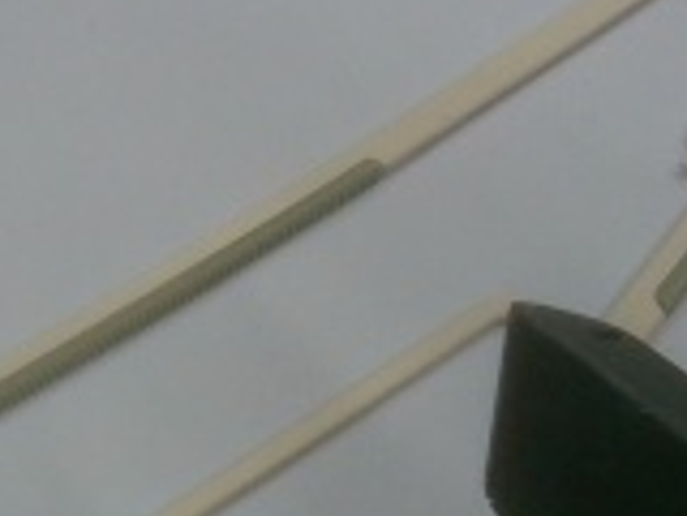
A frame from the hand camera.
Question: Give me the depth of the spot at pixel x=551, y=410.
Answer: Close to 96 millimetres.

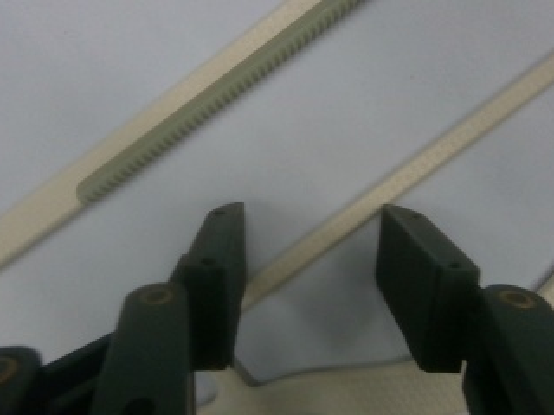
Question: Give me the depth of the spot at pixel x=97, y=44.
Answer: Close to 100 millimetres.

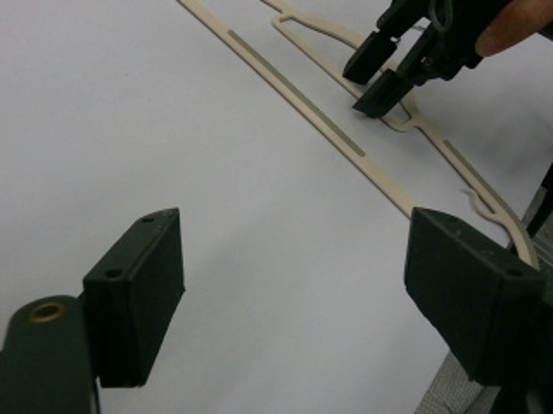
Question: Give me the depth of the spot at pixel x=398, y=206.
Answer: Close to 250 millimetres.

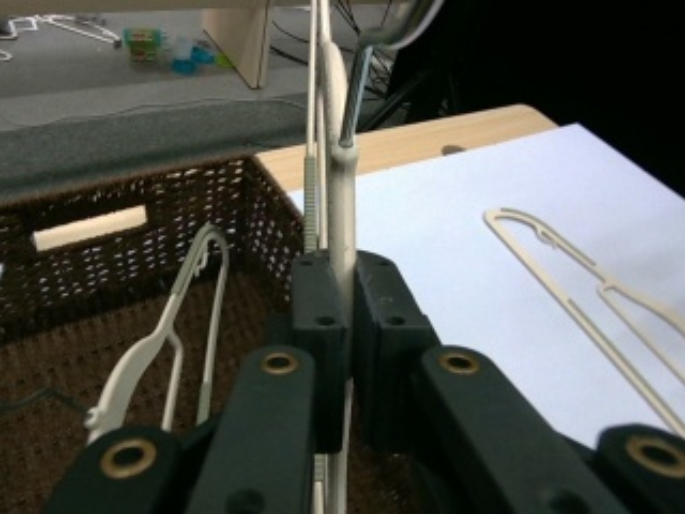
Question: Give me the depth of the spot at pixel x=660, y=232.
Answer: Close to 609 millimetres.

